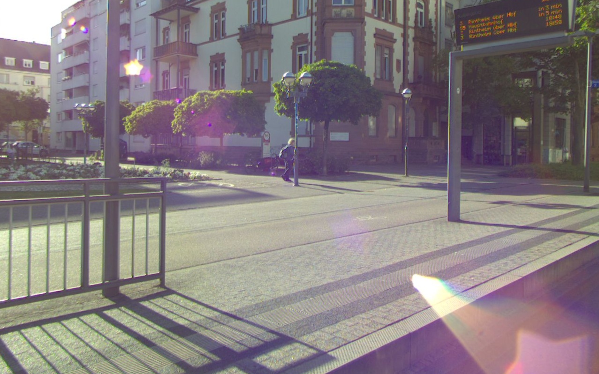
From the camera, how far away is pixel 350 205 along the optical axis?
10655 mm

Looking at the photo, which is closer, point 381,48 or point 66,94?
point 381,48

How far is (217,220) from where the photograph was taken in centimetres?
836

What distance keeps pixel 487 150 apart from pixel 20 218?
37257 mm

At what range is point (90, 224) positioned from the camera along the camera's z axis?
26.3 ft

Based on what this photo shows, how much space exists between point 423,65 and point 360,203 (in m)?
27.8

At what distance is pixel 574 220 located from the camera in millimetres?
8069

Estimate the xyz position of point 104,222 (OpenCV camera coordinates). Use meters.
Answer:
(-3.58, 0.64, 8.29)

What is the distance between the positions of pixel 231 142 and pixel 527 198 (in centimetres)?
2697

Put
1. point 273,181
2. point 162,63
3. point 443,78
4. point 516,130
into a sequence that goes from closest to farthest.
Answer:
point 273,181 → point 443,78 → point 516,130 → point 162,63

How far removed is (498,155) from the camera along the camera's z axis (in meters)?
39.1

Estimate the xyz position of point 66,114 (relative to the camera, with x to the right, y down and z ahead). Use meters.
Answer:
(-32.38, -9.52, 60.82)

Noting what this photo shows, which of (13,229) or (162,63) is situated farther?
(162,63)

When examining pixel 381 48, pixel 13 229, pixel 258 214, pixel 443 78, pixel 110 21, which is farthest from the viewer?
pixel 443 78

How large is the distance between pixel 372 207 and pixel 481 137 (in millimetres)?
28452

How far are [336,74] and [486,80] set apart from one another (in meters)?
16.9

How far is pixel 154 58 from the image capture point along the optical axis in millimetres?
40009

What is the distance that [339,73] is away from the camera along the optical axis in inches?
811

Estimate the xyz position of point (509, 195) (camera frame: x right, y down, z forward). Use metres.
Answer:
(5.27, 0.18, 12.66)

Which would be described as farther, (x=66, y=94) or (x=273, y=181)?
(x=66, y=94)

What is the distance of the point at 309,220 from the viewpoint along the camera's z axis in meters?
8.22

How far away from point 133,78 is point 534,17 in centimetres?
4587

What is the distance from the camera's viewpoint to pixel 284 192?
45.8ft
